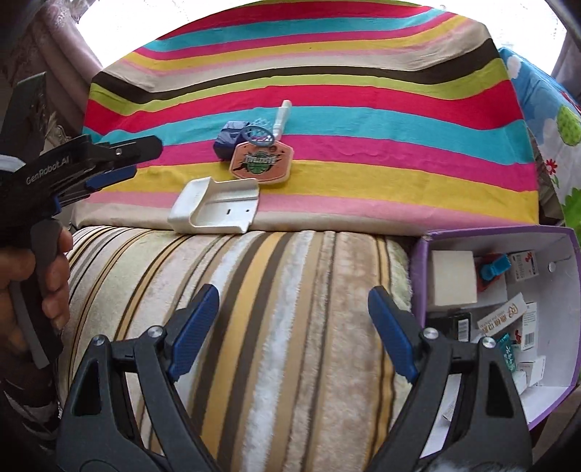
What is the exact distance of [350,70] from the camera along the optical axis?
1.049 feet

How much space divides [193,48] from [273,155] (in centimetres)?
54.6

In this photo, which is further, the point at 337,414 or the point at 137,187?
the point at 137,187

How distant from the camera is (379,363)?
0.10 meters

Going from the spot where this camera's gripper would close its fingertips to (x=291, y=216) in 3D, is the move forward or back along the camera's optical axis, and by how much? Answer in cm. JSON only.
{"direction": "forward", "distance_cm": 6.9}

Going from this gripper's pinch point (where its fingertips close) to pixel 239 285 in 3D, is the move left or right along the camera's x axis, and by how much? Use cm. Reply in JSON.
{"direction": "left", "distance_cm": 3.4}

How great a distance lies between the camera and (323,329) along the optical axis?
10.9 cm

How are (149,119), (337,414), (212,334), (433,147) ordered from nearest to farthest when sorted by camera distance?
1. (337,414)
2. (212,334)
3. (433,147)
4. (149,119)

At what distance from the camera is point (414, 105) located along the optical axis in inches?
10.06

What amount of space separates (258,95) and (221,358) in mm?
356

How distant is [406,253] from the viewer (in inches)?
7.50

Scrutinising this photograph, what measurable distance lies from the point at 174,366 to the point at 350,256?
12.6 centimetres

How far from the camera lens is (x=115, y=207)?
0.26 metres

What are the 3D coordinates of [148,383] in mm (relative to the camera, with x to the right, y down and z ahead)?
(-45, 49, 45)

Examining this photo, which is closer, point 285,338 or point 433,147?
point 285,338

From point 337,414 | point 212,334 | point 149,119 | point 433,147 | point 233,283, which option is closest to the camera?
point 337,414

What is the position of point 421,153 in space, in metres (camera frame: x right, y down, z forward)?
(0.145, -0.083, 0.215)

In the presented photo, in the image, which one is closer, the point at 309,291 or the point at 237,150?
the point at 309,291

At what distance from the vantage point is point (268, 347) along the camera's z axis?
10.2 centimetres

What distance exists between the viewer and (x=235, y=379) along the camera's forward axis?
0.09 meters

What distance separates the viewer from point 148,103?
1.300ft

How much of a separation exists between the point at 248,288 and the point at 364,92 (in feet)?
1.03

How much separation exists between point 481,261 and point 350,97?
0.28 metres

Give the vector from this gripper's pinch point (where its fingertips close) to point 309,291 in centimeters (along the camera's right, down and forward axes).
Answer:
(0.8, 0.2, -0.3)

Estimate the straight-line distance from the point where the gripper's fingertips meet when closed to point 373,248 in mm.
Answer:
74

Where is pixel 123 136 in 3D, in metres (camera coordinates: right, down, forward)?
(-0.367, -0.193, 0.346)

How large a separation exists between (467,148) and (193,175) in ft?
1.15
